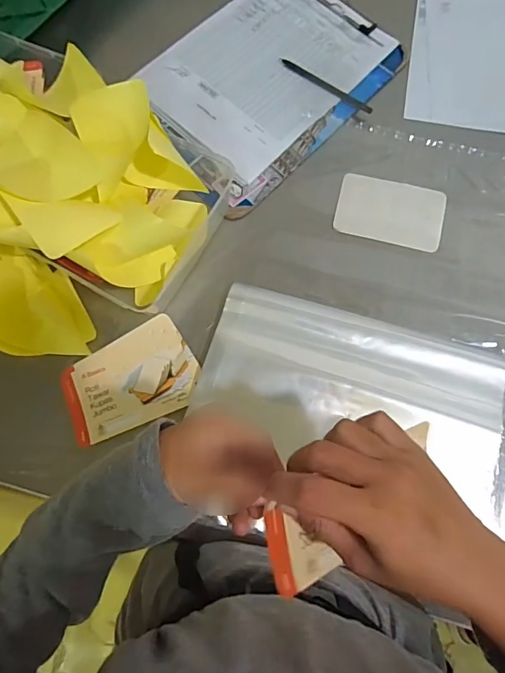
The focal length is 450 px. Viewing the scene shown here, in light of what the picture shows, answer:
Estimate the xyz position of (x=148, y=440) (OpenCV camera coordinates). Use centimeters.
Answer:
(-6.5, 6.5, 28.3)

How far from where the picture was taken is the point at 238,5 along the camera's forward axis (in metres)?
0.618

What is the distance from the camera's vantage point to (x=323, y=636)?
27.2cm

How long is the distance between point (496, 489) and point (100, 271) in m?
0.477

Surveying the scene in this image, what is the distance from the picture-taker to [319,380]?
47.8cm

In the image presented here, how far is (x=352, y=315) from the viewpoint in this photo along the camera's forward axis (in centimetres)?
50.6

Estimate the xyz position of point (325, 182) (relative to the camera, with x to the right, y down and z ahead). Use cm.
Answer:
(9.3, -19.4, 56.1)

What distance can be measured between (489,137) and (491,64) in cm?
12.0

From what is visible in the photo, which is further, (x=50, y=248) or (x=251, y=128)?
(x=251, y=128)

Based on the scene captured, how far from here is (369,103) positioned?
581 mm

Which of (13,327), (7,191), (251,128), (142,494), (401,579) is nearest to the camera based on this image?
(401,579)

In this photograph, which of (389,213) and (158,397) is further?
(389,213)

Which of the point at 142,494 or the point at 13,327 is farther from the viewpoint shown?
the point at 13,327

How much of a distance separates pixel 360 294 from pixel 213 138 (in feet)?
0.876

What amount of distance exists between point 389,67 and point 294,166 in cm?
20.1

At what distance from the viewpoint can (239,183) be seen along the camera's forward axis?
1.826ft

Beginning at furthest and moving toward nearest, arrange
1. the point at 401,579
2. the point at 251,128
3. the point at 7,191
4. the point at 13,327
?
1. the point at 251,128
2. the point at 13,327
3. the point at 7,191
4. the point at 401,579

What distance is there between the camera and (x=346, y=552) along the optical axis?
241 millimetres

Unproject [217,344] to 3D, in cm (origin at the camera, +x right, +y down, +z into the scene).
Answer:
(-3.7, 0.9, 49.0)

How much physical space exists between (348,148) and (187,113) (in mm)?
208

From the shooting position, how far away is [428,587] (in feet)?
0.749

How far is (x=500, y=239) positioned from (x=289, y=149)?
0.282 meters

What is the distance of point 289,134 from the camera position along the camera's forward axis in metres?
0.569
